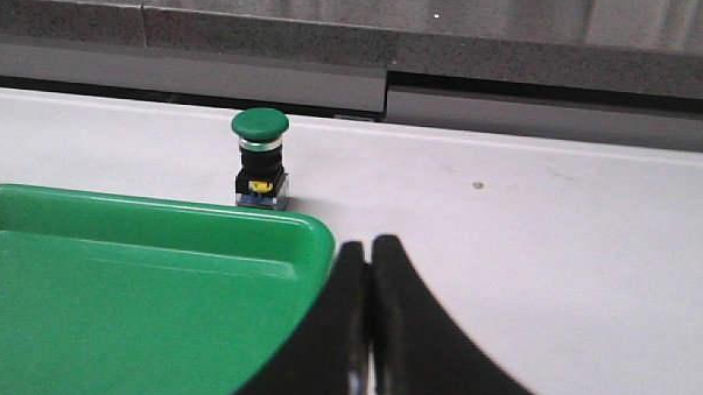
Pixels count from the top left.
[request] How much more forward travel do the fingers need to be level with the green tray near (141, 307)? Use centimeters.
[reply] 17.7 cm
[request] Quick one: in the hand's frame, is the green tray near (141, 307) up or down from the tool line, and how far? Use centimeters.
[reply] 14.4 cm down
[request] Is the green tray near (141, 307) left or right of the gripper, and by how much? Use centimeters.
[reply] 13.3 cm to the left
